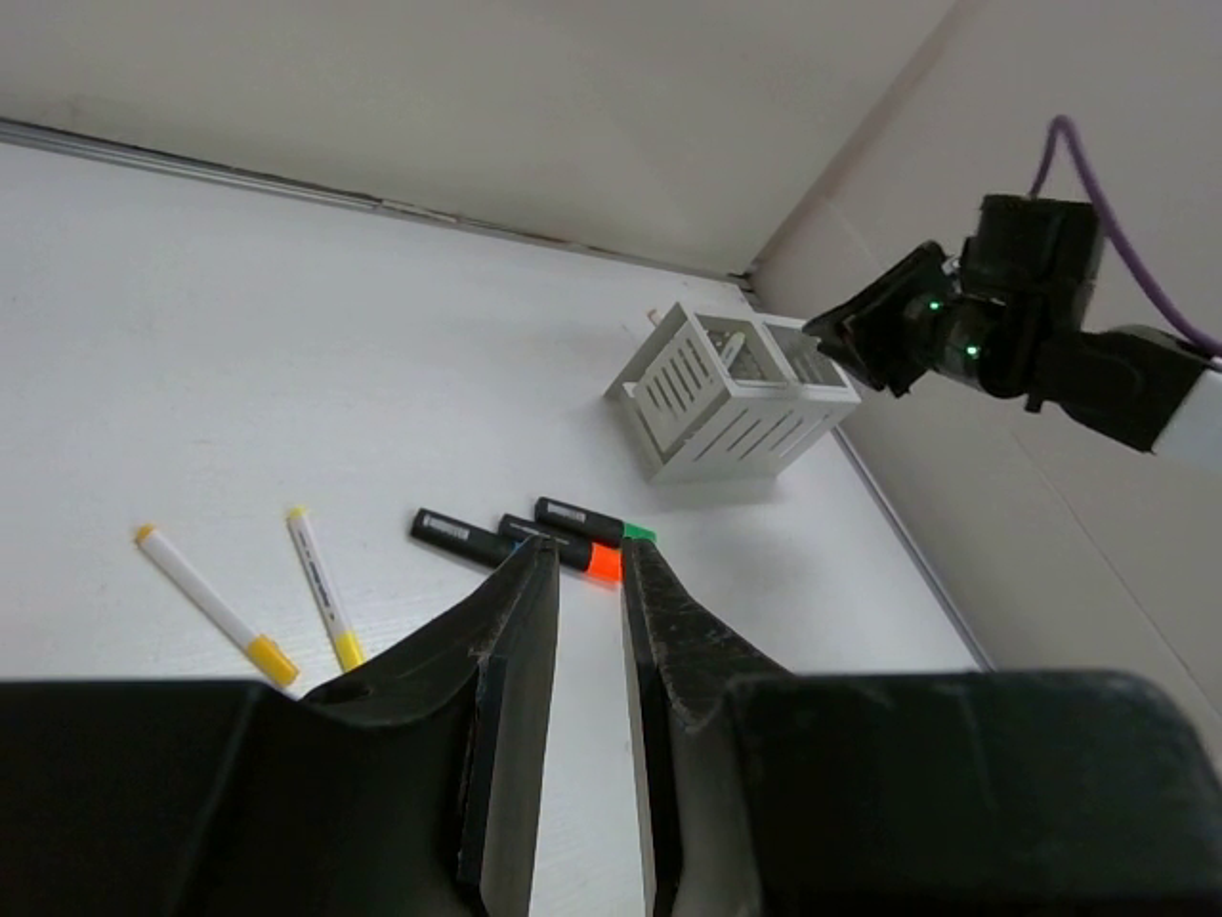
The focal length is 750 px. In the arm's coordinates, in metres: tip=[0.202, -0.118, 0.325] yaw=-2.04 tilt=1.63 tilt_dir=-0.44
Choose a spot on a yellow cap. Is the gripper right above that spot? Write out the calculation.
Yellow cap: at (264, 654)
Where the gripper would land: (271, 901)
Offset right in the image ≈ -0.040 m
Offset up in the image ≈ 0.118 m
Image right, in the arm's axes = (cos(yaw), sin(yaw)) = (cos(-2.04), sin(-2.04)) = (-0.452, -0.892)
Image up, in the arm's axes = (-sin(yaw), cos(yaw)) = (0.892, -0.452)
Move = offset right · image right + offset up · image up = -0.040 · (-0.452, -0.892) + 0.118 · (0.892, -0.452) = (0.123, -0.018) m
Target = tip + move = (0.202, -0.118) + (0.123, -0.018) = (0.325, -0.136) m
Distance to move = √(0.123² + (-0.018)²) = 0.124 m
Lined up (within 0.02 m)? 0.124 ≥ 0.02, so no
